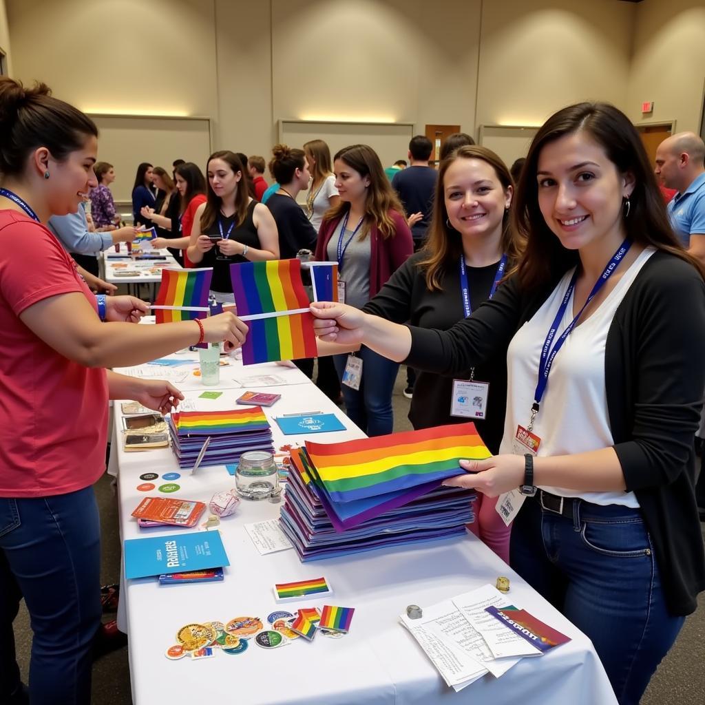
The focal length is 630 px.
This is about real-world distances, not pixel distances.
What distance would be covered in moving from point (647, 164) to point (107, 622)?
2.22 m

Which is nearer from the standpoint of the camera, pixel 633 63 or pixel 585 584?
pixel 585 584

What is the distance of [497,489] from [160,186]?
7923 millimetres

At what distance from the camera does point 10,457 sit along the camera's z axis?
1.33 metres

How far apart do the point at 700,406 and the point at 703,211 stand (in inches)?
109

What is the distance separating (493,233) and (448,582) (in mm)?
1133

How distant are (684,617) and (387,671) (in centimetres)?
62

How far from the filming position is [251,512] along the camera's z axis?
4.93ft

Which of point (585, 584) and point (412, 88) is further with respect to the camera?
point (412, 88)

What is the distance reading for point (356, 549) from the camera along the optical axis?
132 cm

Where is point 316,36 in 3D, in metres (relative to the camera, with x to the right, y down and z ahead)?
(-0.55, -4.78, 9.59)

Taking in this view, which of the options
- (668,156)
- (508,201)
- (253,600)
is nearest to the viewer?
(253,600)

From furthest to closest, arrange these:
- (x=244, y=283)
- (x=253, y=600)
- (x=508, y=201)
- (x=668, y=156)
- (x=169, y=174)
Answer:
1. (x=169, y=174)
2. (x=668, y=156)
3. (x=508, y=201)
4. (x=244, y=283)
5. (x=253, y=600)

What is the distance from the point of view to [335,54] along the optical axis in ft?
31.8

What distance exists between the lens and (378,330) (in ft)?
5.22

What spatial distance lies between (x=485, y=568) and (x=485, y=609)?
0.15 m

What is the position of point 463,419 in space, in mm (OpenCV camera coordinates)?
(329, 200, 1888)

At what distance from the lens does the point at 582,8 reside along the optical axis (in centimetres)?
1052

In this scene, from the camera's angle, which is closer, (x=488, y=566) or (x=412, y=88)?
(x=488, y=566)

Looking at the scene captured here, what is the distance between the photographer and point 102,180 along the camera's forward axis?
8.01 metres

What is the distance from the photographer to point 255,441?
5.90 feet

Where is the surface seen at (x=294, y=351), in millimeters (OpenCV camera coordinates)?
(-141, -3, 1542)

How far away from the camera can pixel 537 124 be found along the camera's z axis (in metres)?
10.7
